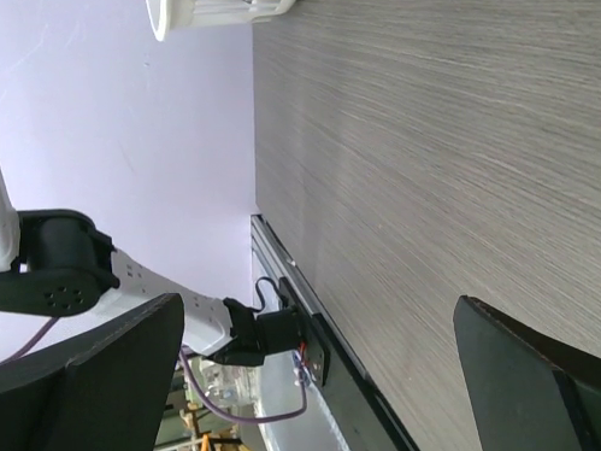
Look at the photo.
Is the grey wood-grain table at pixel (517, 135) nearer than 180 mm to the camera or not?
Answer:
no
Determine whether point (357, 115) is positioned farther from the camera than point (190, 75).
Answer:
no
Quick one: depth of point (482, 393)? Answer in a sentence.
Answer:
The camera is separated from point (482, 393) by 119 mm.
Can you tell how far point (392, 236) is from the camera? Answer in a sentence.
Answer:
Relative to the camera, point (392, 236) sits at a depth of 424 mm.
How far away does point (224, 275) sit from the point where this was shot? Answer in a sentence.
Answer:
From the viewpoint of this photo, point (224, 275) is 997 mm away.
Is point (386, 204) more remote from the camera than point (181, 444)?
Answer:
no
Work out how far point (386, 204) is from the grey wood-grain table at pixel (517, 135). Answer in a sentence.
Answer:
The 3D distance between point (386, 204) and the grey wood-grain table at pixel (517, 135) comes to 167 mm.
